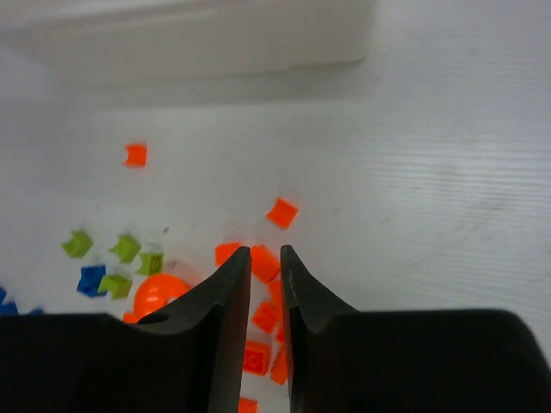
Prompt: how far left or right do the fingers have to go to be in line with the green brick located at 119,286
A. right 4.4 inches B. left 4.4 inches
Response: B

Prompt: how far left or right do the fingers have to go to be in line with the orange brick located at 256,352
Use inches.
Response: left 0.3 inches

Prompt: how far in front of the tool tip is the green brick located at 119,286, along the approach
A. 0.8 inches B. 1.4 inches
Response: B

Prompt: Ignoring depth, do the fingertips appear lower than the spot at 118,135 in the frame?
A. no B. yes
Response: B

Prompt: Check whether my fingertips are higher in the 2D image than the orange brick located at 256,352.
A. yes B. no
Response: A

